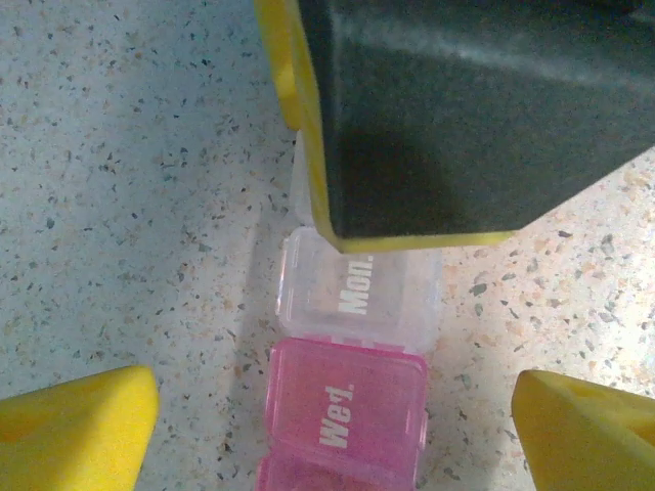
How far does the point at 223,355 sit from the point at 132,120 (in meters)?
0.09

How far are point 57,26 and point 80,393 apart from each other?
13.4 cm

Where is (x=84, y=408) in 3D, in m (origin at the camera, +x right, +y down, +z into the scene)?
(-0.043, 0.029, 0.070)

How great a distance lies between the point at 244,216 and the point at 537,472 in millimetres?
102

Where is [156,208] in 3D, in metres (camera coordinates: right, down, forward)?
(-0.057, -0.012, 0.132)

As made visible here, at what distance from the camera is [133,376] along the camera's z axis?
8.4cm

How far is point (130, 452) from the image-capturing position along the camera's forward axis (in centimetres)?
8.4

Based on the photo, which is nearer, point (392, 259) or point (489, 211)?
point (489, 211)

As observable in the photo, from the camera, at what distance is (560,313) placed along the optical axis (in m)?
0.12

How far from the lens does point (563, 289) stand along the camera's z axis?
11.5 cm

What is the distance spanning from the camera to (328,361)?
0.327 feet

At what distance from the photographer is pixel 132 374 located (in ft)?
0.28

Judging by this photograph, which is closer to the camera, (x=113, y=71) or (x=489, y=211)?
(x=489, y=211)

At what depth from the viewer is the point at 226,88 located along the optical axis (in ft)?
0.43

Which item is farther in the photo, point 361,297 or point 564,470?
point 361,297

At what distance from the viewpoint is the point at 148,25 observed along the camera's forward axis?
0.448ft

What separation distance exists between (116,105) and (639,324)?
17.8cm

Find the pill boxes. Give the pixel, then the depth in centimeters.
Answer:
(353, 297), 12.0 centimeters
